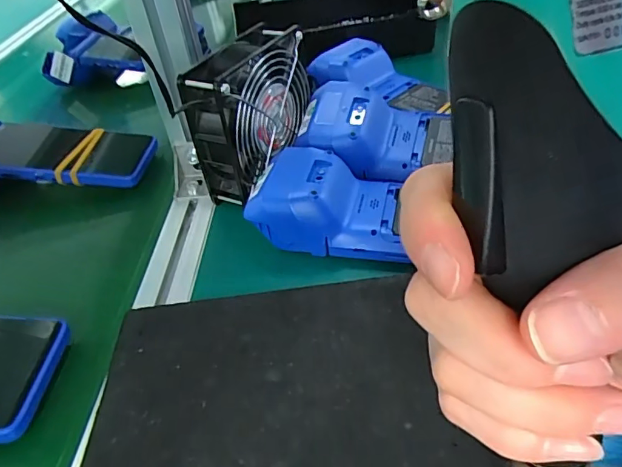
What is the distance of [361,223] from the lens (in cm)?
35.5

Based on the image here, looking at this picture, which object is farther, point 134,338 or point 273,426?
point 134,338

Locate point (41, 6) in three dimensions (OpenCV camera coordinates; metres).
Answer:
(-0.626, -0.528, 1.119)

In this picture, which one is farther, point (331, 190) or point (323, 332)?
point (331, 190)

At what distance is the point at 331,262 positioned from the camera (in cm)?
35.7

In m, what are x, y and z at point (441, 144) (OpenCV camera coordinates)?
(0.110, -0.075, 0.407)

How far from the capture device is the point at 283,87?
0.398m

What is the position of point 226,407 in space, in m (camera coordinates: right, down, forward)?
(-0.047, 0.096, 0.265)

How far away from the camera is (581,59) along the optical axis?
3.74 inches

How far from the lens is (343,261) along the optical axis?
35.5 cm

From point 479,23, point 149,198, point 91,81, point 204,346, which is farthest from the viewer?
point 91,81

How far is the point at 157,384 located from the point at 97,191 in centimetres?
25.5

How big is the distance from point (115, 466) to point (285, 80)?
0.983 feet

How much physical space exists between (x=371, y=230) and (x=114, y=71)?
1.537 ft

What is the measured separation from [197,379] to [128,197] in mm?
236

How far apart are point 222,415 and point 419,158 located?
0.845ft

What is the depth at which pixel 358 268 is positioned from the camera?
349mm

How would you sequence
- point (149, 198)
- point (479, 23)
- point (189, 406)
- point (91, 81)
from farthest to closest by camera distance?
1. point (91, 81)
2. point (149, 198)
3. point (189, 406)
4. point (479, 23)

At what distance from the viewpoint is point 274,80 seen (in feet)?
1.268

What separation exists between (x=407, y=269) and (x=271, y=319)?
0.103 meters

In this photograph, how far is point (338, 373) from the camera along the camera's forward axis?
27.7cm

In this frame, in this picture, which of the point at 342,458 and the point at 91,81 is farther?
the point at 91,81

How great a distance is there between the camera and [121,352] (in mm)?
301
